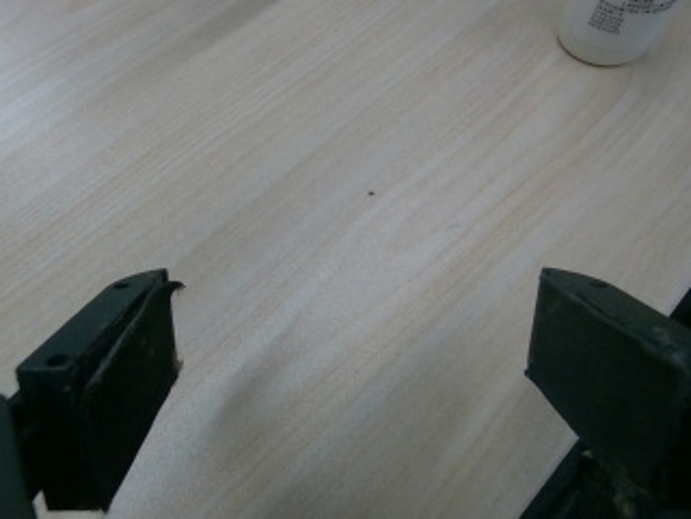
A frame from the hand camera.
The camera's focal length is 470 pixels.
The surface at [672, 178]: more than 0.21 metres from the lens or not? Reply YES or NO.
NO

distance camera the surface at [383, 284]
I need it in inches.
~5.4 inches

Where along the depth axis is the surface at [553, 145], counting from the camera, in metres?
~0.157 metres

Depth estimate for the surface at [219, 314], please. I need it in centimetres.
~13.4 centimetres

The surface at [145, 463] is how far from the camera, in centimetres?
~11.7 centimetres

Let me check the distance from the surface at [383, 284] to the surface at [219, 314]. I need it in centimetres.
~4.8 centimetres

